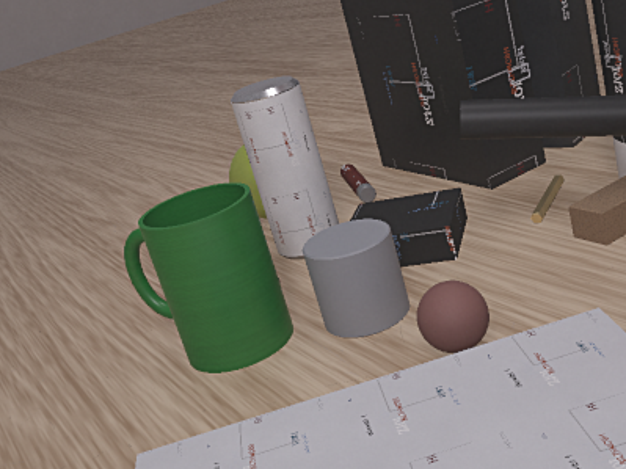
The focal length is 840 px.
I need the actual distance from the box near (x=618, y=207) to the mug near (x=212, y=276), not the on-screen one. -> 26 cm
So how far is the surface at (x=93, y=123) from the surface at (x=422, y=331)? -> 118 cm
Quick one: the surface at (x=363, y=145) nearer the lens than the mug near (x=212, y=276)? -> no
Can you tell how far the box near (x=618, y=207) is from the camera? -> 53 cm
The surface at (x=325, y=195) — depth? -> 64 cm
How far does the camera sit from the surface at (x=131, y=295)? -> 68 cm
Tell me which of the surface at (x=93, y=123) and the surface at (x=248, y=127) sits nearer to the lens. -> the surface at (x=248, y=127)
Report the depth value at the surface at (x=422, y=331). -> 45 cm
